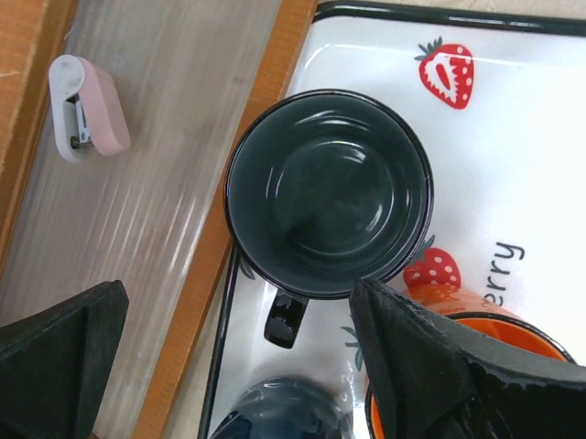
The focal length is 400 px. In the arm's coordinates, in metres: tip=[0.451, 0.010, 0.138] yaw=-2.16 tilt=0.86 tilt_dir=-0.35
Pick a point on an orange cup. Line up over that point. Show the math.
Orange cup: pixel (512, 331)
Spot straight below the gripper: (261, 278)
Gap right in the picture ≈ 0.103 m
Gap up in the picture ≈ -0.018 m
Picture right, in the arm's axes = (cos(yaw), sin(yaw)) = (cos(-2.16), sin(-2.16)) = (-0.556, -0.831)
Picture up, in the arm's axes = (-sin(yaw), cos(yaw)) = (0.831, -0.556)
Move = gap right · picture right + gap up · picture up = 0.103 · (-0.556, -0.831) + (-0.018) · (0.831, -0.556) = (-0.072, -0.076) m
New position = tip + move = (0.451, 0.010) + (-0.072, -0.076) = (0.379, -0.066) m
Distance to move = √((-0.072)² + (-0.076)²) = 0.105 m
Lined up before moving (within 0.02 m)? 0.105 ≥ 0.02, so no
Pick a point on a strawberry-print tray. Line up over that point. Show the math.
Strawberry-print tray: pixel (512, 89)
Spot straight below the gripper: (261, 278)
Gap right in the picture ≈ 0.128 m
Gap up in the picture ≈ 0.104 m
Picture right, in the arm's axes = (cos(yaw), sin(yaw)) = (cos(-2.16), sin(-2.16)) = (-0.556, -0.831)
Picture up, in the arm's axes = (-sin(yaw), cos(yaw)) = (0.831, -0.556)
Move = gap right · picture right + gap up · picture up = 0.128 · (-0.556, -0.831) + 0.104 · (0.831, -0.556) = (0.015, -0.164) m
New position = tip + move = (0.451, 0.010) + (0.015, -0.164) = (0.466, -0.154) m
Distance to move = √(0.015² + (-0.164)²) = 0.165 m
Lined up before moving (within 0.02 m)? 0.165 ≥ 0.02, so no
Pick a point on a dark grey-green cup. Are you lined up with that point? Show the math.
Dark grey-green cup: pixel (328, 185)
Spot straight below the gripper: (261, 278)
Gap right in the picture ≈ 0.022 m
Gap up in the picture ≈ 0.050 m
Picture right, in the arm's axes = (cos(yaw), sin(yaw)) = (cos(-2.16), sin(-2.16)) = (-0.556, -0.831)
Picture up, in the arm's axes = (-sin(yaw), cos(yaw)) = (0.831, -0.556)
Move = gap right · picture right + gap up · picture up = 0.022 · (-0.556, -0.831) + 0.050 · (0.831, -0.556) = (0.029, -0.046) m
New position = tip + move = (0.451, 0.010) + (0.029, -0.046) = (0.480, -0.036) m
Distance to move = √(0.029² + (-0.046)²) = 0.054 m
Lined up (within 0.02 m)? 0.054 ≥ 0.02, so no
